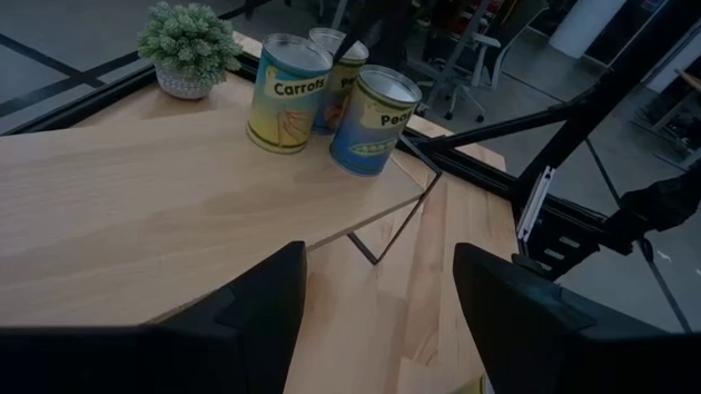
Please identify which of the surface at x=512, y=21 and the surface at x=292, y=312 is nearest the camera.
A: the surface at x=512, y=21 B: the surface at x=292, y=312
B
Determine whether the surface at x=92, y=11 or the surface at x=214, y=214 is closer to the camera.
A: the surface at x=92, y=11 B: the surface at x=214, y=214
B
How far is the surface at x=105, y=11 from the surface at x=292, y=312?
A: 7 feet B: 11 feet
B
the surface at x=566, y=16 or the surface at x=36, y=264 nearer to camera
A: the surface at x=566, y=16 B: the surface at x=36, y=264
B
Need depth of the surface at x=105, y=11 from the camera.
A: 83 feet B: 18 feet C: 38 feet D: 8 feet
D
